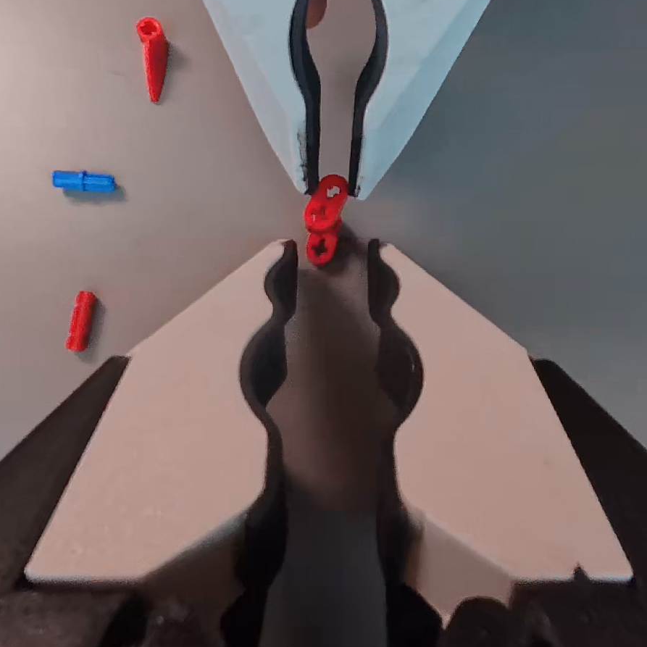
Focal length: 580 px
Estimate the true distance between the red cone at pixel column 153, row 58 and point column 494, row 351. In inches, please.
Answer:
Roughly 5.1 inches.
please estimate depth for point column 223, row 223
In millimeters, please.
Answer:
Depth: 161 millimeters.
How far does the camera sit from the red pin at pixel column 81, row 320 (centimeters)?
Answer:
It's roughly 15.0 centimeters from the lens.
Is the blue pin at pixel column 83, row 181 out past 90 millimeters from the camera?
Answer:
yep
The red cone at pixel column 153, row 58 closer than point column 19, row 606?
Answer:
nope
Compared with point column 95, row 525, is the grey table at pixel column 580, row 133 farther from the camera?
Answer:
yep
